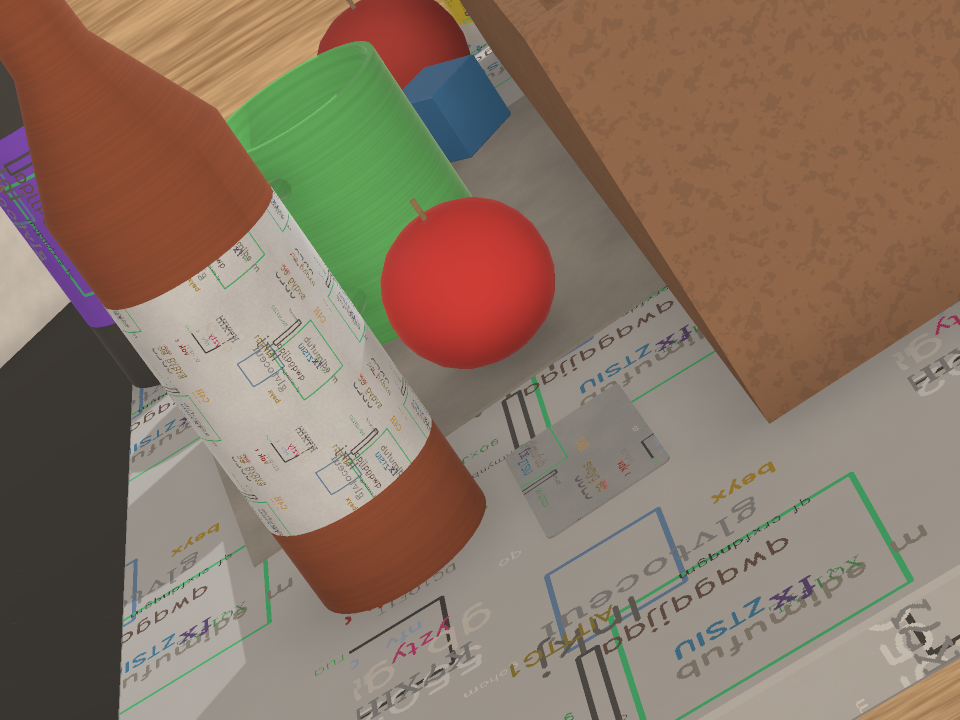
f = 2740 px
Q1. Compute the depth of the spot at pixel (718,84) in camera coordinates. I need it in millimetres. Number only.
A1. 938

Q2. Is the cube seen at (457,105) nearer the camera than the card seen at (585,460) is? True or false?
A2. False

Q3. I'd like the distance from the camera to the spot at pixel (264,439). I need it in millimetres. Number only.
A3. 1008

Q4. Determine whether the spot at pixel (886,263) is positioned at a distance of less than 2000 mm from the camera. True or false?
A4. True

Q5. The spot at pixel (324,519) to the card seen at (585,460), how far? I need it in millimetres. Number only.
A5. 102

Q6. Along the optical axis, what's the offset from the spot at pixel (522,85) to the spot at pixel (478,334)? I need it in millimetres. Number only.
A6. -231

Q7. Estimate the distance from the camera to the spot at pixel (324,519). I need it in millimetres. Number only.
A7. 1022

